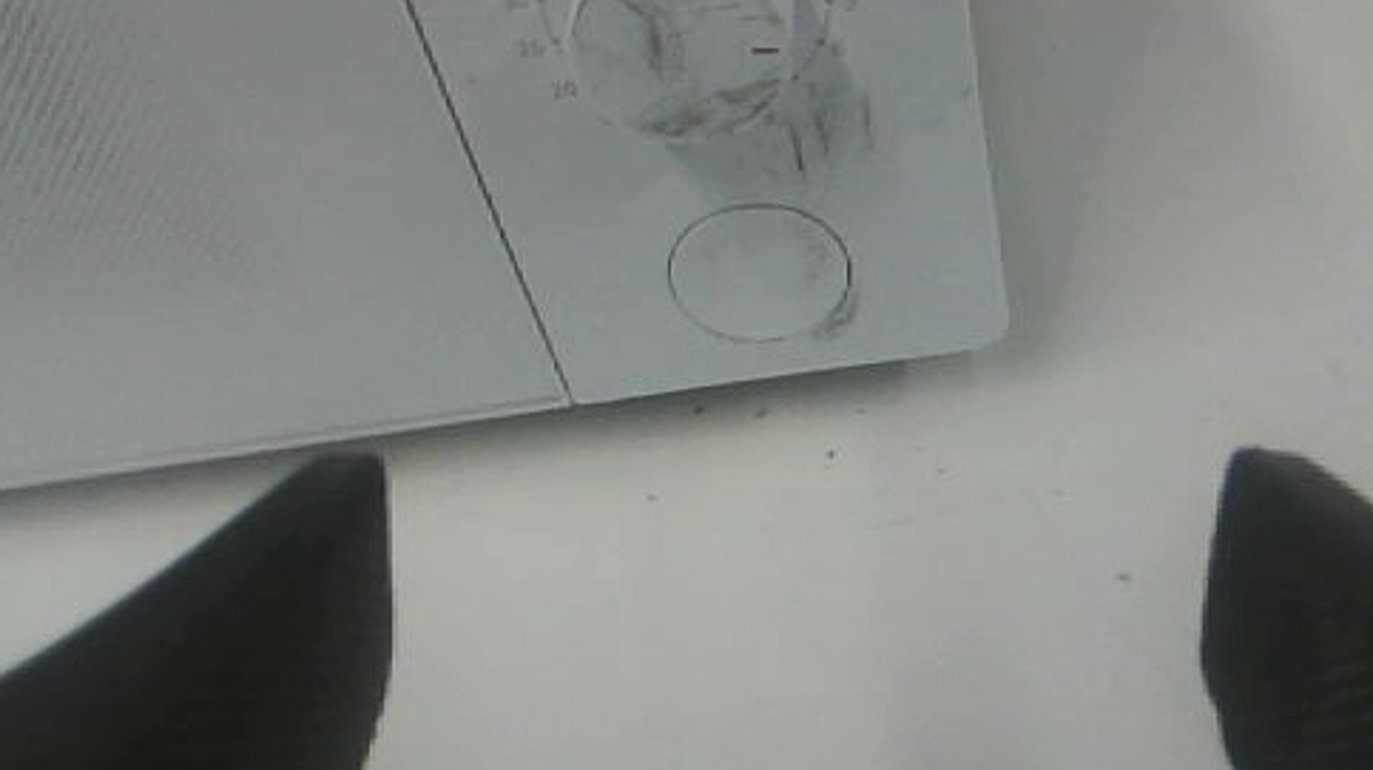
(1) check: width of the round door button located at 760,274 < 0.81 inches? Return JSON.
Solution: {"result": false}
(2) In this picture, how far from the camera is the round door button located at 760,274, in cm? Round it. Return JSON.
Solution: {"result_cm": 27}
